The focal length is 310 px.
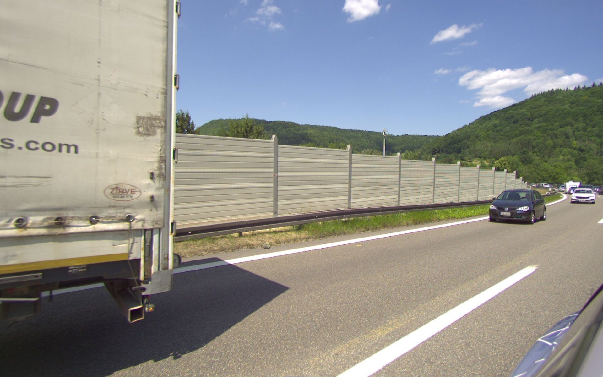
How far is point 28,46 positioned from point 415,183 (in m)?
17.4

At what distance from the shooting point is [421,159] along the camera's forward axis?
1758 centimetres

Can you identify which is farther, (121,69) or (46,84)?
(121,69)

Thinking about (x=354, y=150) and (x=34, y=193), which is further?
(x=354, y=150)

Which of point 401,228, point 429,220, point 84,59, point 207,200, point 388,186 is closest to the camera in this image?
point 84,59

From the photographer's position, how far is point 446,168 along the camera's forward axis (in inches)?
780

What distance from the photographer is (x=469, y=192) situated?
75.0 feet

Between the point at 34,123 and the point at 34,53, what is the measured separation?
17.6 inches

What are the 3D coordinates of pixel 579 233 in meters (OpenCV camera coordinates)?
(9.15, 1.53, 10.11)

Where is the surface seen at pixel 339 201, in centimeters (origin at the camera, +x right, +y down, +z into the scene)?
(180, 68, 1325)

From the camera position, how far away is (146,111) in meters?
2.51

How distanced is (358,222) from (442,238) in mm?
2676

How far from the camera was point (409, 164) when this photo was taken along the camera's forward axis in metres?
16.8

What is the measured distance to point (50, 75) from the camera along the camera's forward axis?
209cm

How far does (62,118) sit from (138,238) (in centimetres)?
510

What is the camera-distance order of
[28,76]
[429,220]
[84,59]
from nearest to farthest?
[28,76] < [84,59] < [429,220]

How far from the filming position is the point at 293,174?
11.6m

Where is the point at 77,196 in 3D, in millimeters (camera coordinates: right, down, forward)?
(-1543, 81, 2182)

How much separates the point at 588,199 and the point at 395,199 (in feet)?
89.2

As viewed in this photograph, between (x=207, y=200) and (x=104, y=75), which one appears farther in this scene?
(x=207, y=200)

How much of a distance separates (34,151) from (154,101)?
2.87 feet

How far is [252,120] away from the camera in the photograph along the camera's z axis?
37364mm

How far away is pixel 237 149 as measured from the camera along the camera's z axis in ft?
33.0
